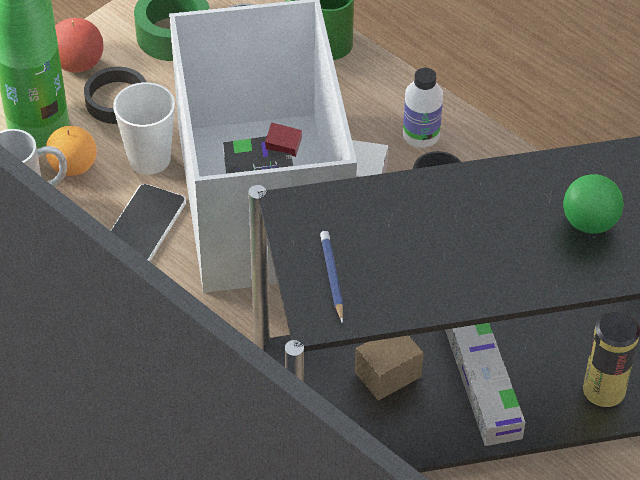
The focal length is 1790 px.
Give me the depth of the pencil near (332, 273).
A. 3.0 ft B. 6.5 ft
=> B
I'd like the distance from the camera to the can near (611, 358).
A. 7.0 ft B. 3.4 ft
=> A
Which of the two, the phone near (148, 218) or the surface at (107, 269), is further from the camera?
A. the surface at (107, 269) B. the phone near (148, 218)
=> B
